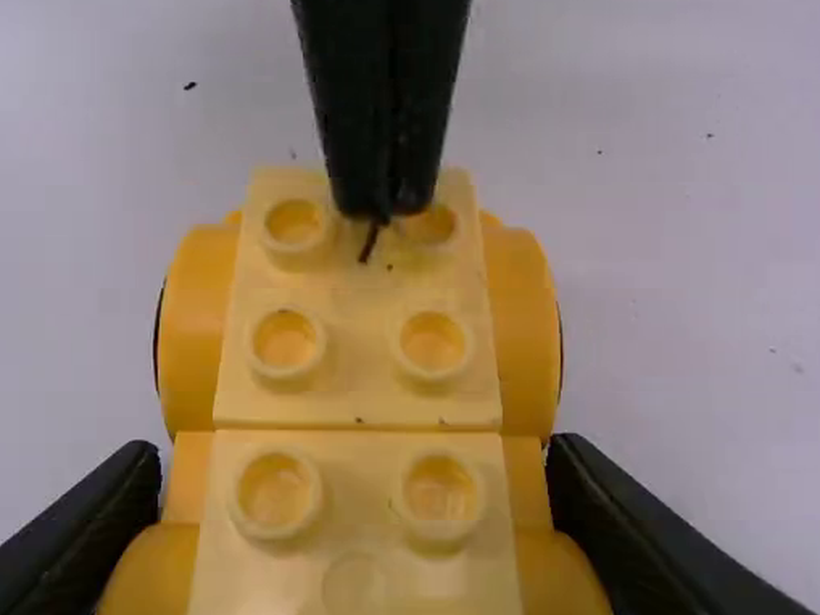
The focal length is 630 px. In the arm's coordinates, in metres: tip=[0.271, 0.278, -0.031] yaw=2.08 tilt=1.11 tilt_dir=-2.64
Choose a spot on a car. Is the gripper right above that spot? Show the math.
Car: pixel (358, 335)
Going straight down, the gripper lands at: (361, 475)
Offset right in the picture ≈ -0.001 m
Offset up in the picture ≈ 0.005 m
Picture right, in the arm's axes = (cos(yaw), sin(yaw)) = (cos(2.08), sin(2.08)) = (-0.487, 0.873)
Picture up, in the arm's axes = (-sin(yaw), cos(yaw)) = (-0.873, -0.487)
Move = offset right * picture right + offset up * picture up = -0.001 * (-0.487, 0.873) + 0.005 * (-0.873, -0.487) = (-0.004, -0.003) m
New position = tip + move = (0.271, 0.278) + (-0.004, -0.003) = (0.267, 0.275) m
Distance to move = sqrt((-0.004)^2 + (-0.003)^2) = 0.005 m
Lined up (within 0.02 m)? 0.005 < 0.02, so yes
